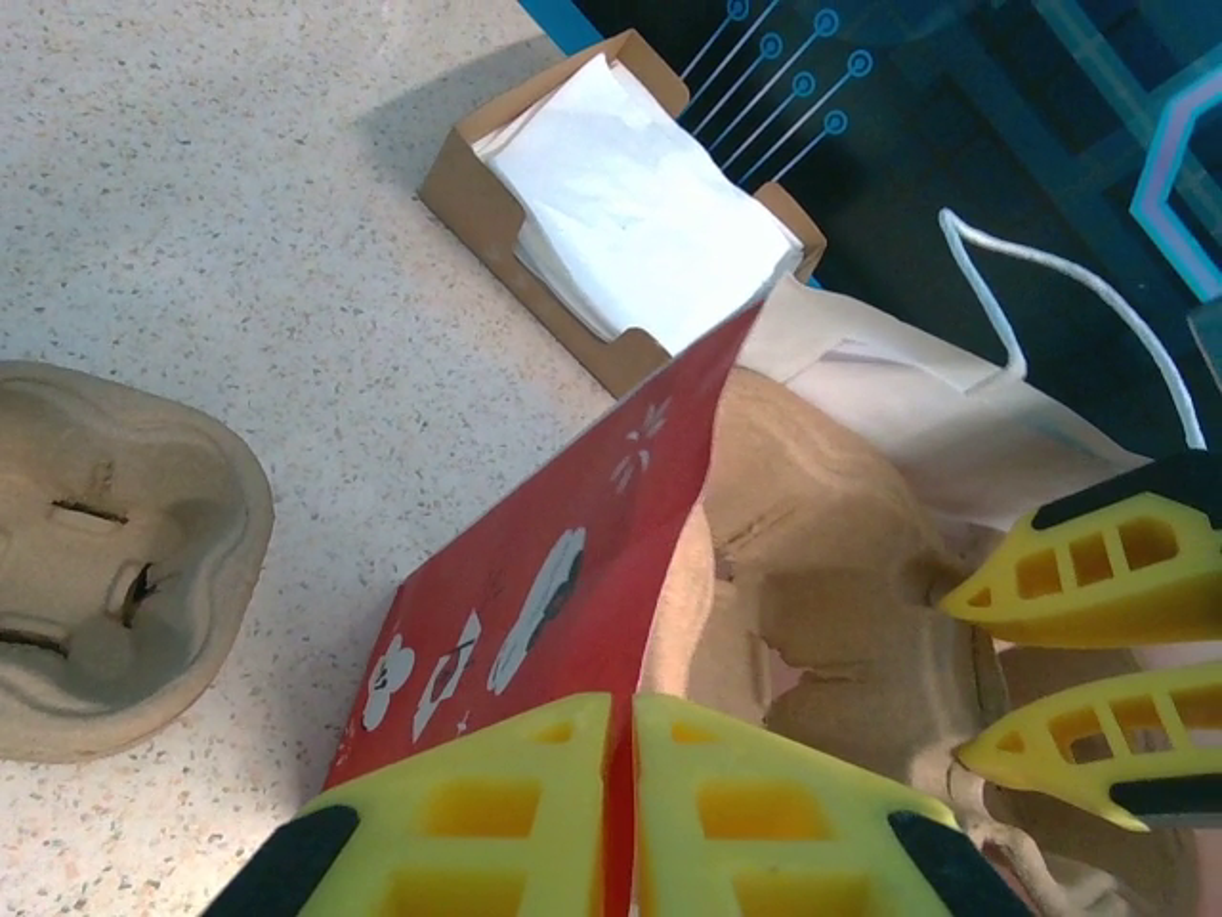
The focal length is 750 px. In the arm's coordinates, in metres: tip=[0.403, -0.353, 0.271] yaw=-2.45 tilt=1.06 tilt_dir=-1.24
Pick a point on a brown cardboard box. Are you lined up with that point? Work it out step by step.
Brown cardboard box: pixel (466, 182)
Where the gripper would land if lowered straight down: (274, 805)
Gap right in the picture ≈ 0.028 m
Gap up in the picture ≈ 0.309 m
Picture right, in the arm's axes = (cos(yaw), sin(yaw)) = (cos(-2.45), sin(-2.45)) = (-0.770, -0.638)
Picture up, in the arm's axes = (-sin(yaw), cos(yaw)) = (0.638, -0.770)
Move = gap right × picture right + gap up × picture up = 0.028 × (-0.770, -0.638) + 0.309 × (0.638, -0.770) = (0.176, -0.256) m
Target = tip + move = (0.403, -0.353) + (0.176, -0.256) = (0.579, -0.609) m
Length of the move = √(0.176² + (-0.256)²) = 0.311 m
Lined up (within 0.02 m)? 0.311 ≥ 0.02, so no
